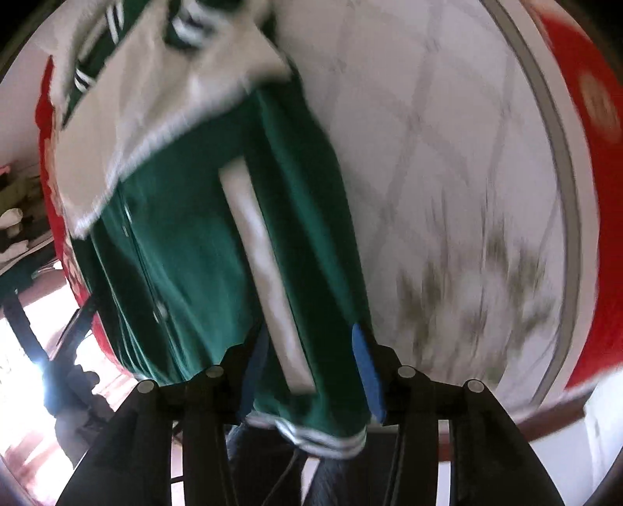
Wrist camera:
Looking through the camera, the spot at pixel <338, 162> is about 15.4cm away.
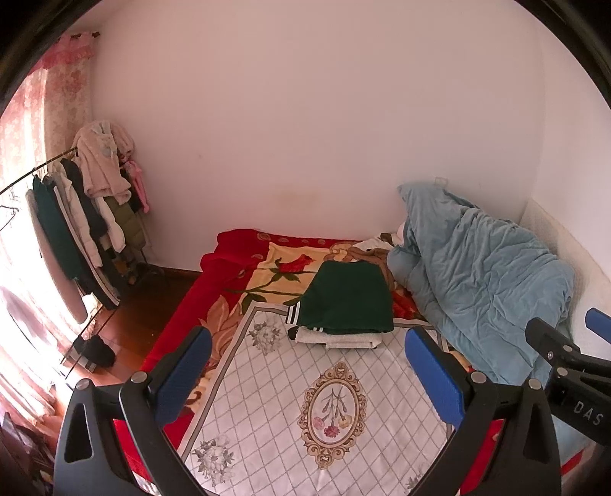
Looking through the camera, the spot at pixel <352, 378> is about 62.0cm away.
